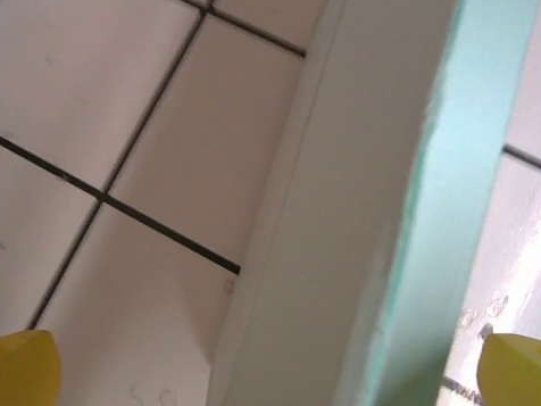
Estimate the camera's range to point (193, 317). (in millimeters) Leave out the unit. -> 195
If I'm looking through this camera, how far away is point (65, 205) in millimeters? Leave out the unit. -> 203
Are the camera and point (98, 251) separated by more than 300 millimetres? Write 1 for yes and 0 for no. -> 0
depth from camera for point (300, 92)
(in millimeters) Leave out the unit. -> 188
